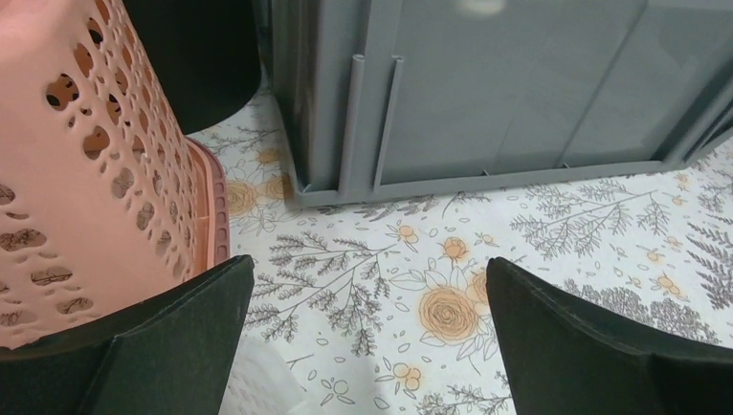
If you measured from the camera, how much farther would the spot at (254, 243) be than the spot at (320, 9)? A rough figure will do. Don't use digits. eight centimetres
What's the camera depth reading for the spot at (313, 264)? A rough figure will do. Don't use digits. twenty-eight centimetres
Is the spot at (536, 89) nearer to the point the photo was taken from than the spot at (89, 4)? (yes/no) no
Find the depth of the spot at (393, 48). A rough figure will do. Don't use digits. twenty-three centimetres
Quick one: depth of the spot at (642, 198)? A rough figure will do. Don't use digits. thirty-seven centimetres
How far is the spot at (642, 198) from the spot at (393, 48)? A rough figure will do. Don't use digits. twenty-nine centimetres
